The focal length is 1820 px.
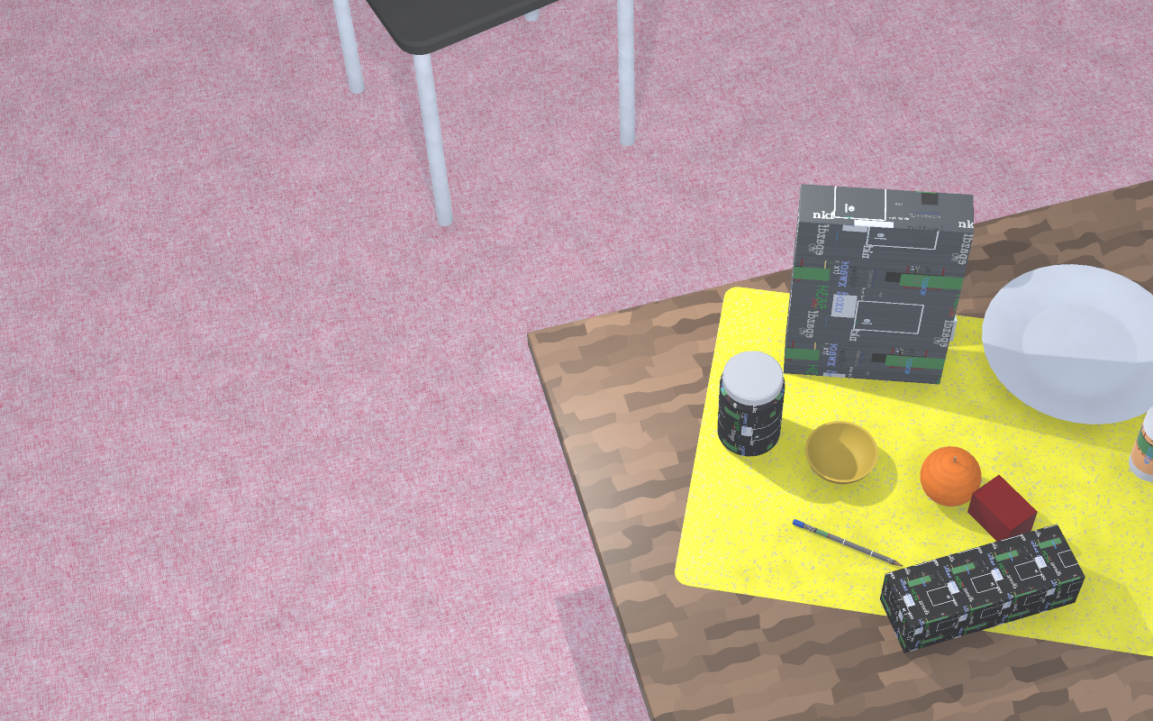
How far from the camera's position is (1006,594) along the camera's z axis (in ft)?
6.640

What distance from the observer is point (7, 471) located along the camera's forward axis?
302.1 cm

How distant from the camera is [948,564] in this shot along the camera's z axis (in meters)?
2.048

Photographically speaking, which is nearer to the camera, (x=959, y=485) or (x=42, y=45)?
(x=959, y=485)

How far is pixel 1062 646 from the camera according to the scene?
2.054 m

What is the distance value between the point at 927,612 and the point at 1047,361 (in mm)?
428

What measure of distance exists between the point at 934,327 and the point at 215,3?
198.9 centimetres

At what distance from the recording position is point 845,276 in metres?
2.109

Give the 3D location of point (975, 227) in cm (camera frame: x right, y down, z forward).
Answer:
(52.6, -17.5, 240.6)

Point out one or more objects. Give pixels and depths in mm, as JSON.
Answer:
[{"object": "jar", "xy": [750, 403], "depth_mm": 2118}, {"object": "plate", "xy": [1074, 342], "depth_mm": 2288}]

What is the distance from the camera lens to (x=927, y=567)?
2047 millimetres

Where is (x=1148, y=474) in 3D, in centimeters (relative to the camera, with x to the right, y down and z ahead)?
(67.9, 13.5, 216.2)

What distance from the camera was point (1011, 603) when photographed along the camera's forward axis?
2.031m

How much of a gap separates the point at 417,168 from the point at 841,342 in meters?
1.354

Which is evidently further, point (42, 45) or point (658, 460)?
point (42, 45)

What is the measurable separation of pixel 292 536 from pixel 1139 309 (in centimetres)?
137.1

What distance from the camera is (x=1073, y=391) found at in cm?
224.6
